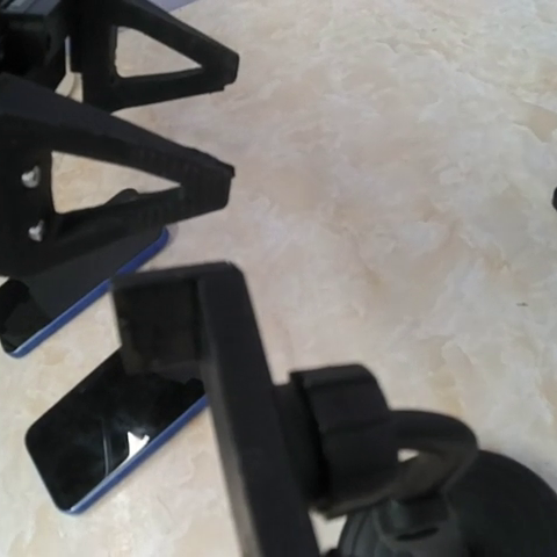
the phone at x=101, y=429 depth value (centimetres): 34.5
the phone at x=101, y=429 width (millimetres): 98
